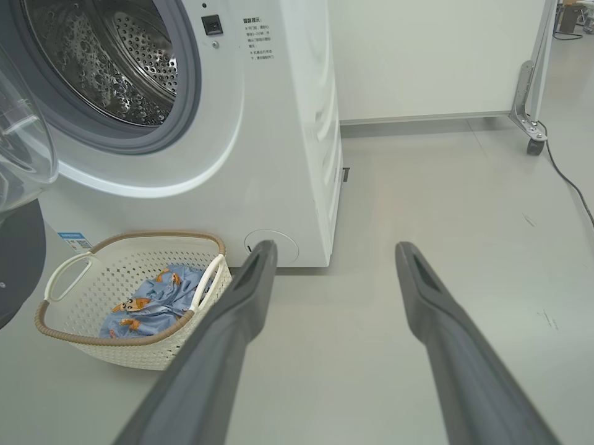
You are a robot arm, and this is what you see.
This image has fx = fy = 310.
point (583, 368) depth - 40.3 centimeters
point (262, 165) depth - 49.3 centimeters
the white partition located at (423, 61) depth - 91.7 centimeters
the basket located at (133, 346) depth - 45.4 centimeters
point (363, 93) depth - 100.5 centimeters
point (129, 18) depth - 71.4 centimeters
